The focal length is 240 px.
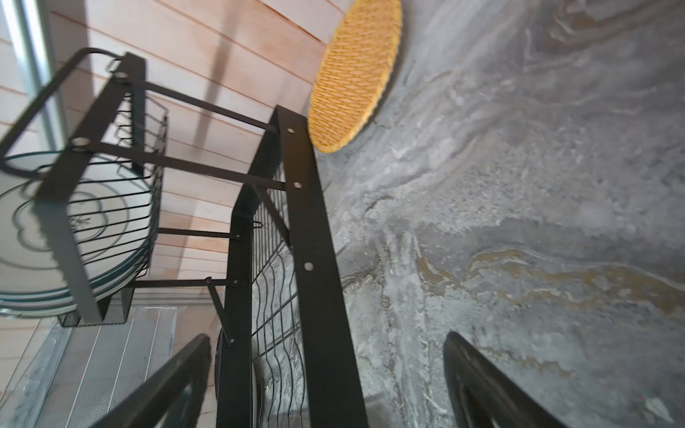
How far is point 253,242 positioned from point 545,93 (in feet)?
1.645

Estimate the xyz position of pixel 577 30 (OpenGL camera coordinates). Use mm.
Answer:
(134, 89, -127)

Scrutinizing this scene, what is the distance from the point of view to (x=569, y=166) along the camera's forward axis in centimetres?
12.1

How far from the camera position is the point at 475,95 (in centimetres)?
17.0

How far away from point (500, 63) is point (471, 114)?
0.032 m

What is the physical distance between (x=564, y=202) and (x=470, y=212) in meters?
0.046

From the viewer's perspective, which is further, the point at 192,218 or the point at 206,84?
the point at 192,218

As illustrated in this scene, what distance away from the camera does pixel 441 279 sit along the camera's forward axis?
6.61 inches

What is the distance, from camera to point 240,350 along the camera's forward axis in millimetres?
401

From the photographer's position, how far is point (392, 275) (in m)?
0.204

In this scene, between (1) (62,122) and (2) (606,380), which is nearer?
(2) (606,380)

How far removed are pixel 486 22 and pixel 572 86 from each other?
0.081 m

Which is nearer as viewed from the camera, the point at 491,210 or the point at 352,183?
the point at 491,210

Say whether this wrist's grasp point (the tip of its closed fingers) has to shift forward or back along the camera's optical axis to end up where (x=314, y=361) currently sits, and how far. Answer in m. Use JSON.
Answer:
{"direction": "forward", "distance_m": 0.082}

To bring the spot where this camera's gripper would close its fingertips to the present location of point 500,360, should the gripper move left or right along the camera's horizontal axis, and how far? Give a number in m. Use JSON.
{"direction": "right", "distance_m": 0.098}

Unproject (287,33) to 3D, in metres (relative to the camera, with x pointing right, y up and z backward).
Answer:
(-0.062, 0.272, -0.393)

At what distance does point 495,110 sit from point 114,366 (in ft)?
3.058

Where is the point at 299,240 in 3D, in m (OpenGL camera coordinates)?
(-0.025, -0.028, -0.229)

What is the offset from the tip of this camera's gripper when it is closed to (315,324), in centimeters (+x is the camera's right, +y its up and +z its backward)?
(-0.7, -3.6, -9.8)

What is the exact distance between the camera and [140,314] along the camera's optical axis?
2.363ft

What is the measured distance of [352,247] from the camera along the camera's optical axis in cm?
25.6

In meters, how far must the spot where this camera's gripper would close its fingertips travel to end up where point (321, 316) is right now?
0.109

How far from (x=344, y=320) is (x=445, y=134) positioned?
0.542 ft

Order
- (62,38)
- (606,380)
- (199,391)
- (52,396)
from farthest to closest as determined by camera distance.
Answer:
(52,396) → (62,38) → (606,380) → (199,391)

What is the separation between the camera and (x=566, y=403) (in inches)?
4.30

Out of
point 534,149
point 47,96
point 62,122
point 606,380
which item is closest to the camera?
point 606,380

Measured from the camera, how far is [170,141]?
48.9 centimetres
